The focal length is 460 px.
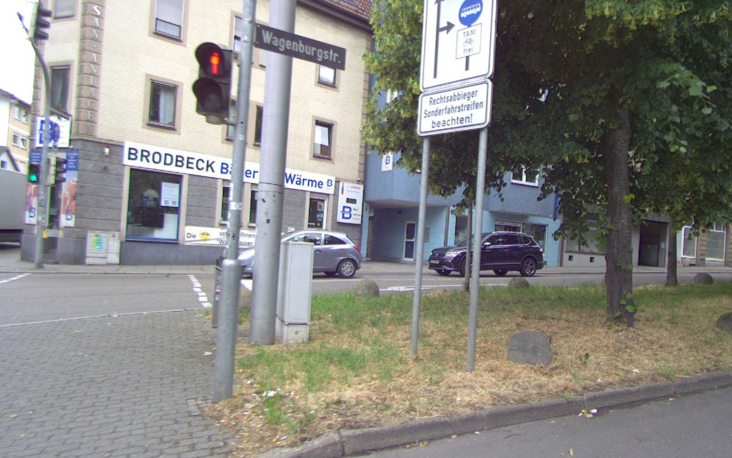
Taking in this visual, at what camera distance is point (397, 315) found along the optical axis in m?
6.81

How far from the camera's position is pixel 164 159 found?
17.3 m

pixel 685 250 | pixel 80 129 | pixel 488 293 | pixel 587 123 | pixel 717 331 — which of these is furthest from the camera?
pixel 685 250

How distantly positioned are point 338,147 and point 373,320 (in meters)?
15.6

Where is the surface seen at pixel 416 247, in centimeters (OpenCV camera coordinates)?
(257, 91, 2302)

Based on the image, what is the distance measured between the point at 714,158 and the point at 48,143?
16849mm

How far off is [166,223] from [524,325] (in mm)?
15203

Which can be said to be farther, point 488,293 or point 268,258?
point 488,293

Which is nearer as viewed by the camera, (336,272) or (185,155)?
(336,272)

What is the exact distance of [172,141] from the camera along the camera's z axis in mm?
17557

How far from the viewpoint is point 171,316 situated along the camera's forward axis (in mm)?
7178

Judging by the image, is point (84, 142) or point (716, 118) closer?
point (716, 118)

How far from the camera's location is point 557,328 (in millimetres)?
6265

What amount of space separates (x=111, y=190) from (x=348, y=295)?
1207 centimetres

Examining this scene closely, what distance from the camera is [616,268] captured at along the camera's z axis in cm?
592

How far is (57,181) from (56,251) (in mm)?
2290

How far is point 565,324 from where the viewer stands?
20.8 feet

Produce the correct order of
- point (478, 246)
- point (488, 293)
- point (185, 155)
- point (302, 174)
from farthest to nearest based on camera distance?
point (302, 174), point (185, 155), point (488, 293), point (478, 246)

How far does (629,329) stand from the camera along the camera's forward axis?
19.3 feet

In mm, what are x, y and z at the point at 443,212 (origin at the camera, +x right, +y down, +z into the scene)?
(3668, -738, 21465)

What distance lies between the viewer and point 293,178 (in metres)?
20.1

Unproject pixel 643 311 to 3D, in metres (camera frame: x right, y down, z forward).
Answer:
(4.58, 1.30, 7.25)

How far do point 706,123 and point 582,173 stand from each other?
2.25 metres
